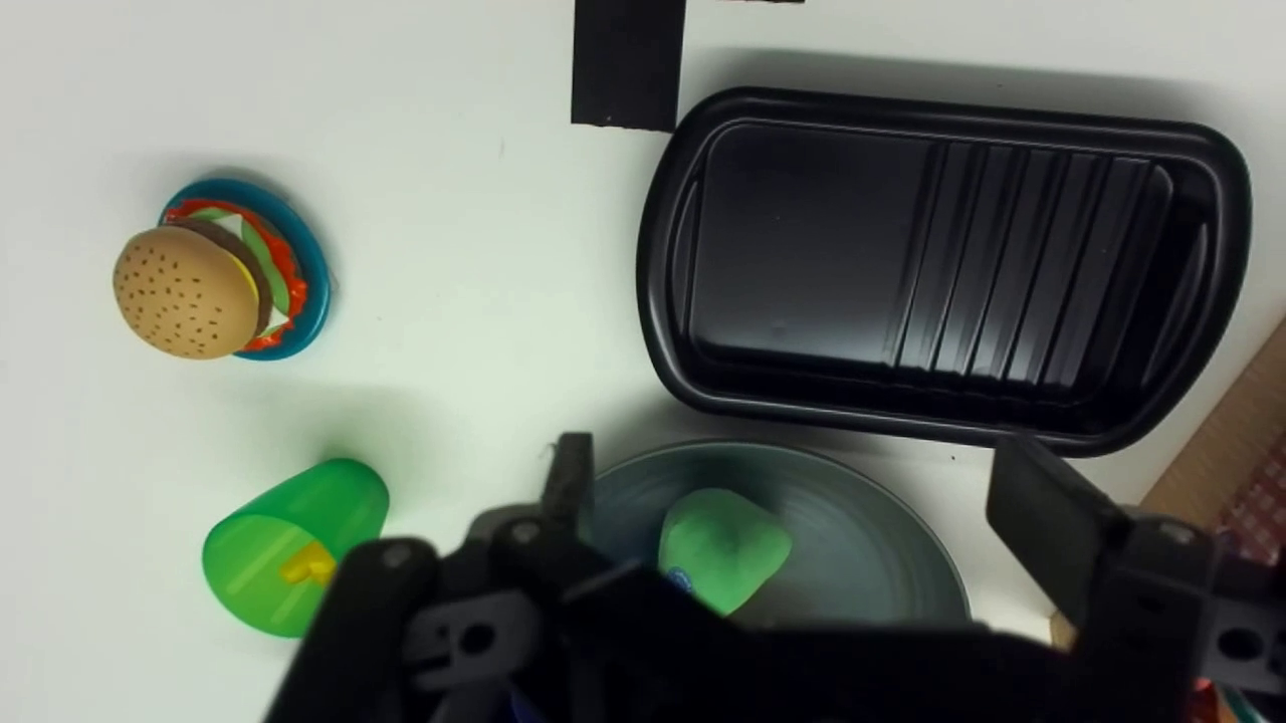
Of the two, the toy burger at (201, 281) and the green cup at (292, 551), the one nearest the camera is the toy burger.
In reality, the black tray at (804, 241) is 15 centimeters wide.
